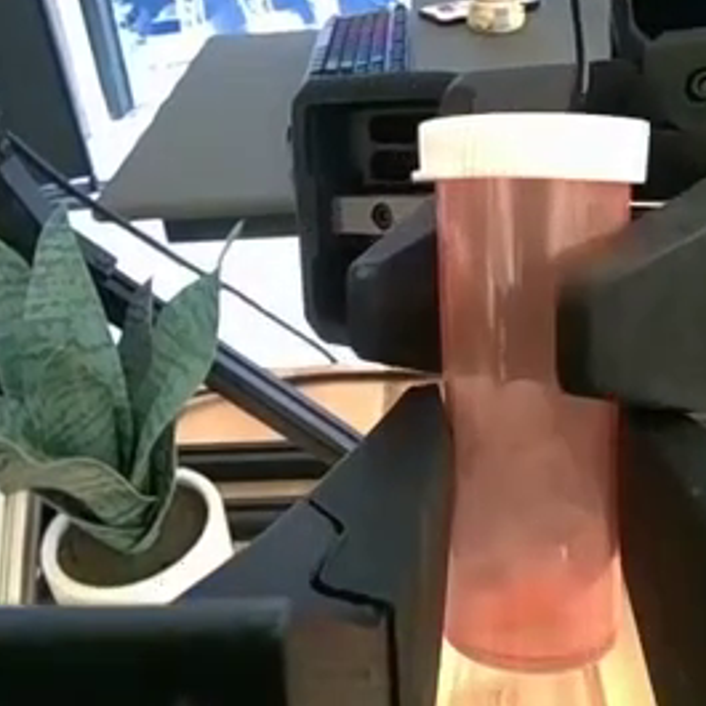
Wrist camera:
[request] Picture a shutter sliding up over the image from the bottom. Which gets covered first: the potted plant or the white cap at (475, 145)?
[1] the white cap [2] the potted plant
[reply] 2
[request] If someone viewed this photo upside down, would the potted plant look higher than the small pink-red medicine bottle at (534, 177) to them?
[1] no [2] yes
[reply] 2
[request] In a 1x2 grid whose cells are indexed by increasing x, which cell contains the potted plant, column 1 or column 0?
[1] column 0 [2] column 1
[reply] 1
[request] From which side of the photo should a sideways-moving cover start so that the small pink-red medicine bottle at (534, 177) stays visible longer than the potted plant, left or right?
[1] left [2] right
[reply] 1
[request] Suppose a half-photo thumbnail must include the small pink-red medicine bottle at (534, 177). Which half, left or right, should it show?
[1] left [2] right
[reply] 2
